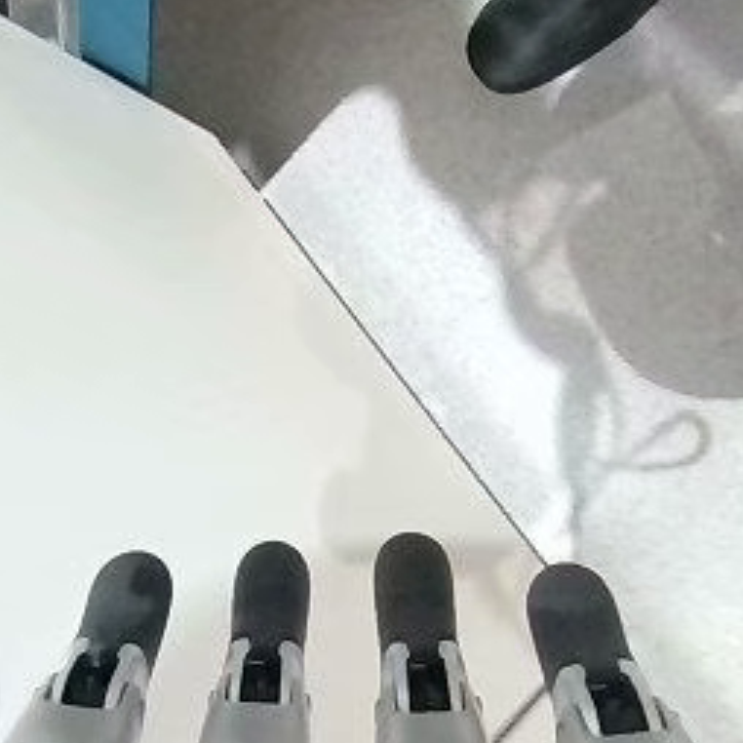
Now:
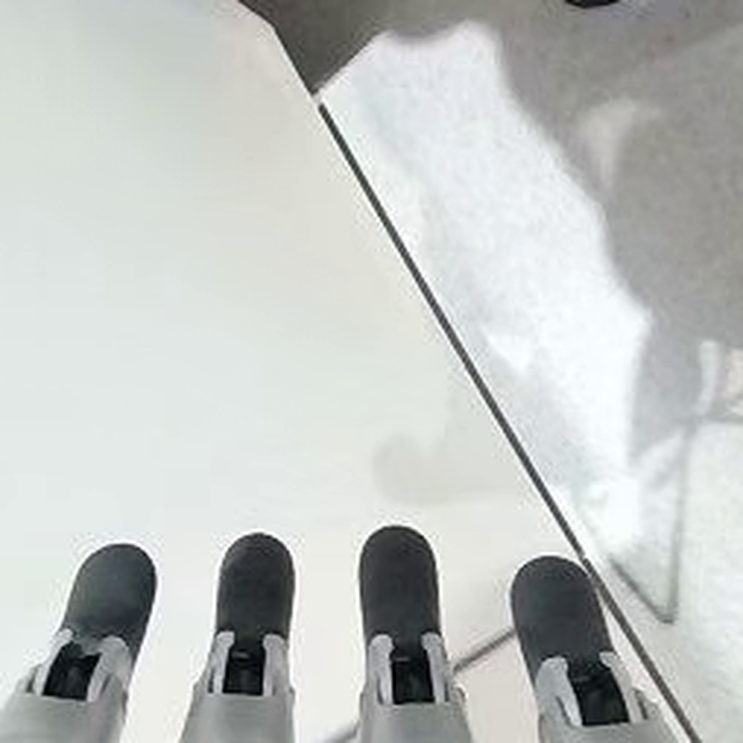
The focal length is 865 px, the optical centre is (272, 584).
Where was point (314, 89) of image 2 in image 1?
[260, 187]
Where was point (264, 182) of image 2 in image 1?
[233, 279]
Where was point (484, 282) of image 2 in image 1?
[444, 350]
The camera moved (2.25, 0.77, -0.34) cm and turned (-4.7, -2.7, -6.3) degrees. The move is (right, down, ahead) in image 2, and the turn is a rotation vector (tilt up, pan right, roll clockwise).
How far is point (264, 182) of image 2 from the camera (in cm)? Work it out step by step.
Match in image 1: (233, 279)
Lens distortion: small
Without the rotation = (233, 279) rotated by (4.7, 2.7, 6.3) degrees = (312, 197)
Disparity in x = 312 - 264 = 48 px
Pixels from centre = 312 - 272 = 40 px
Depth = (focal length * move right - pixels from centre * move ahead) / disparity = (865 * 2.25 - 40 * (-0.34)) / 48 = (1946.25 - (-13.6)) / 48 = 1959.85 / 48 = 40.8 cm
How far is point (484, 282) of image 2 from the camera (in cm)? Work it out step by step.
Match in image 1: (444, 350)
Lens distortion: small
Without the rotation = (444, 350) rotated by (4.7, 2.7, 6.3) degrees = (521, 292)
Disparity in x = 521 - 484 = 37 px
Pixels from centre = 521 - 272 = 249 px
Depth = (focal length * move right - pixels from centre * move ahead) / disparity = (865 * 2.25 - 249 * (-0.34)) / 37 = (1946.25 - (-84.66)) / 37 = 2030.91 / 37 = 54.9 cm
